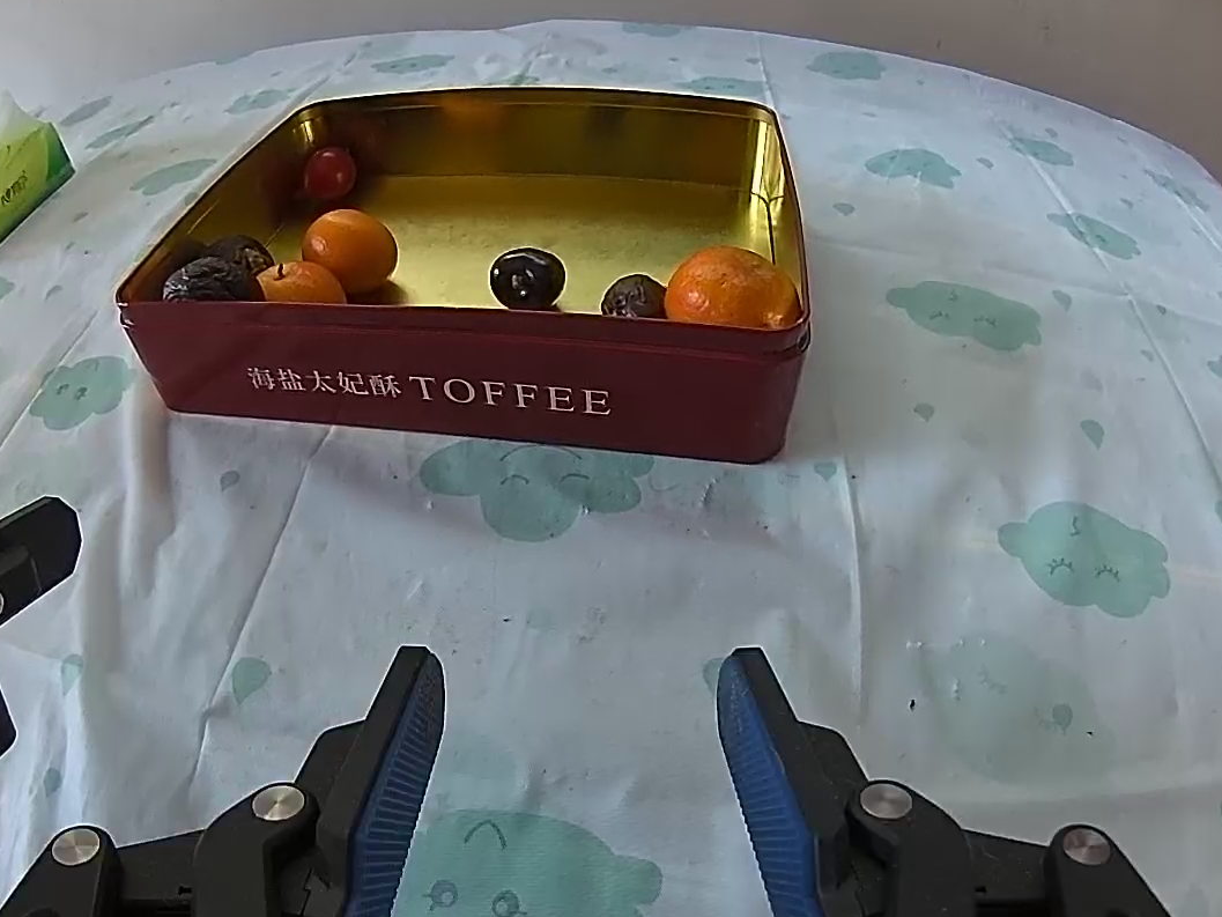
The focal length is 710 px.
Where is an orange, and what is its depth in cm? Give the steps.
Position in the image: (720, 285)
Edge pixels: (670, 280), (797, 291)
Span in pixels = √((797 - 670)² + (291 - 280)²) = 127 px
True span ≈ 3.9 cm
Distance = focal length × true span / span in pixels = 710 × 3.9 / 127 = 21.8 cm
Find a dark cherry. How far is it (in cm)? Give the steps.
Position in the image: (527, 280)
Edge pixels: (489, 278), (564, 278)
Span in pixels = 564 - 489 = 75 px
True span ≈ 2.7 cm
Distance = focal length × true span / span in pixels = 710 × 2.7 / 75 = 25.6 cm
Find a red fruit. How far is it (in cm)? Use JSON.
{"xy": [328, 176], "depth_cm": 32.2}
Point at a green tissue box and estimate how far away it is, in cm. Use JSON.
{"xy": [7, 164], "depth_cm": 35.2}
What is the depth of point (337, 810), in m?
0.07
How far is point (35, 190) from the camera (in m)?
0.39
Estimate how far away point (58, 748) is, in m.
0.16
